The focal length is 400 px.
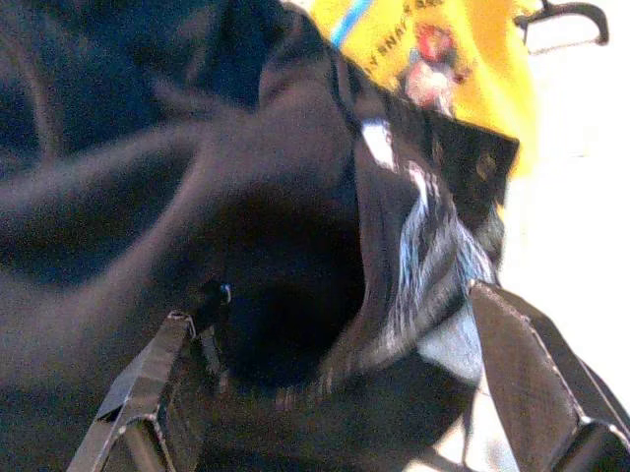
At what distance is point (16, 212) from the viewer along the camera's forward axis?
94 millimetres

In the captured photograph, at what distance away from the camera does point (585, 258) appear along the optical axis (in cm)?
74.7

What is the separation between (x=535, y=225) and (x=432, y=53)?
1.722 ft

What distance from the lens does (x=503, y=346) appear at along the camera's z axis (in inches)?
3.29

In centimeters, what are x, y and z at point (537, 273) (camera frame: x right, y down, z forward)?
(44.4, 8.1, 78.6)

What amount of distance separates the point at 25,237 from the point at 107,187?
2.3cm

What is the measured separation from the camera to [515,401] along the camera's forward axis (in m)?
0.08

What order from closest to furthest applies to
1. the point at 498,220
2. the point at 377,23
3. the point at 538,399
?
the point at 538,399, the point at 498,220, the point at 377,23

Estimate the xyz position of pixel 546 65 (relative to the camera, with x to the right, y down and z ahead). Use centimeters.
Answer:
(54.7, -39.9, 93.0)

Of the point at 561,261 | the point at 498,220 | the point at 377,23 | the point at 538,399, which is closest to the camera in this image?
the point at 538,399

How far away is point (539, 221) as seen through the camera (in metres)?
0.82

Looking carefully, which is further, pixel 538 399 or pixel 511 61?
pixel 511 61

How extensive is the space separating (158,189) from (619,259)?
33.81 inches

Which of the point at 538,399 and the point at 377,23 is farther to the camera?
the point at 377,23

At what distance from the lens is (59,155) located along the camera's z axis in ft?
0.34

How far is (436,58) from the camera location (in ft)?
1.51

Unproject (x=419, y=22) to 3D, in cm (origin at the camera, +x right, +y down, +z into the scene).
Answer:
(11.3, -23.1, 42.9)

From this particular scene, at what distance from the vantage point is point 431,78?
46.9 cm

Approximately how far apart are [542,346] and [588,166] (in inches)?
35.64

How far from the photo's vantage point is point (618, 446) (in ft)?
0.20

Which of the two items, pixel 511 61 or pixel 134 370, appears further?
pixel 511 61

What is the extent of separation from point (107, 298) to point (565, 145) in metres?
0.97

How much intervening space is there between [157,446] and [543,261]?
34.27 inches
